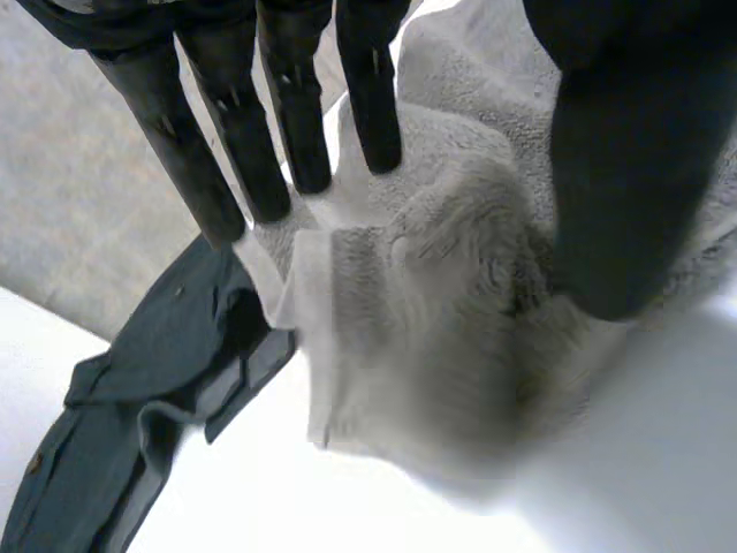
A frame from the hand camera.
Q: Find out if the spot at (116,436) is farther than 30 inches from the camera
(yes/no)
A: No
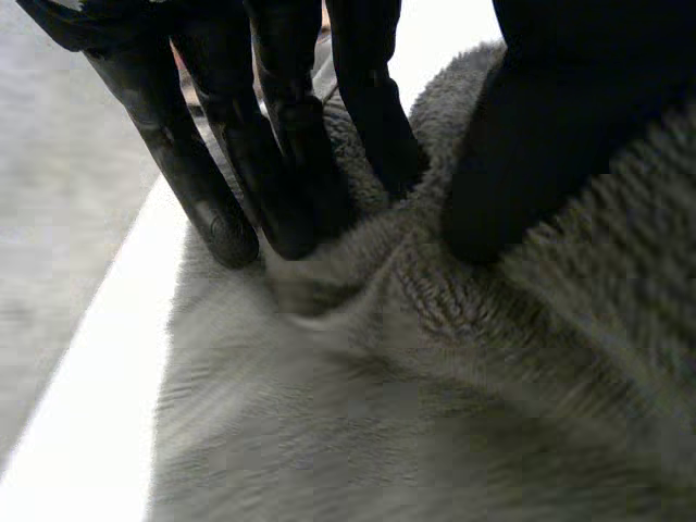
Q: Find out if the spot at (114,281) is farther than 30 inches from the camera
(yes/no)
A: No
